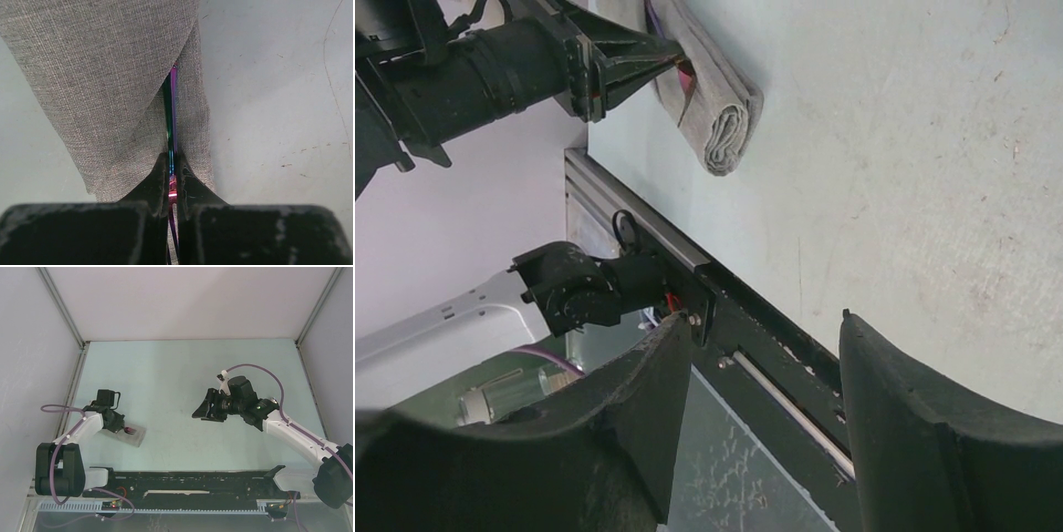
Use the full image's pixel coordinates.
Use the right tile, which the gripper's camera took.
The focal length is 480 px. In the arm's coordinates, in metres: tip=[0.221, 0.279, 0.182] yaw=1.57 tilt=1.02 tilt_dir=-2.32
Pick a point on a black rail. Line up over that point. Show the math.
Black rail: at (772, 333)
Where the gripper would land: (1009, 242)
Error right in the image ≈ -0.196 m
Error up in the image ≈ -0.118 m
Image right, in the arm's axes = (cos(yaw), sin(yaw)) = (cos(1.57), sin(1.57)) = (0.001, 1.000)
Image up, in the arm's axes = (-sin(yaw), cos(yaw)) = (-1.000, 0.001)
Move = error right × image right + error up × image up = -0.196 × (0.001, 1.000) + (-0.118) × (-1.000, 0.001) = (0.118, -0.196) m
New position = tip + move = (0.221, 0.279) + (0.118, -0.196) = (0.339, 0.083) m
Distance to move = √(0.118² + (-0.196)²) = 0.229 m
Lined up before moving (within 0.02 m)? 0.229 ≥ 0.02, so no
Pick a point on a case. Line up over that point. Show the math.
Case: at (723, 117)
Where the gripper would land: (1009, 242)
Error right in the image ≈ -0.209 m
Error up in the image ≈ 0.068 m
Image right, in the arm's axes = (cos(yaw), sin(yaw)) = (cos(1.57), sin(1.57)) = (0.001, 1.000)
Image up, in the arm's axes = (-sin(yaw), cos(yaw)) = (-1.000, 0.001)
Move = error right × image right + error up × image up = -0.209 × (0.001, 1.000) + 0.068 × (-1.000, 0.001) = (-0.068, -0.209) m
New position = tip + move = (0.221, 0.279) + (-0.068, -0.209) = (0.153, 0.070) m
Distance to move = √((-0.068)² + (-0.209)²) = 0.220 m
Lined up before moving (within 0.02 m)? 0.220 ≥ 0.02, so no
